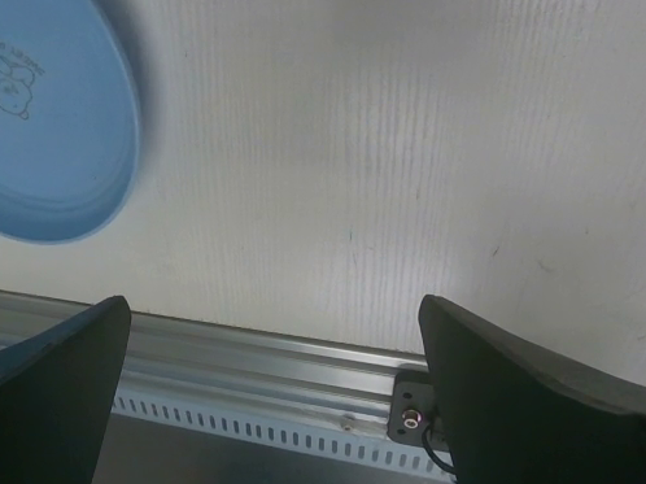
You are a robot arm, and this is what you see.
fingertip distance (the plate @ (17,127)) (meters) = 0.25
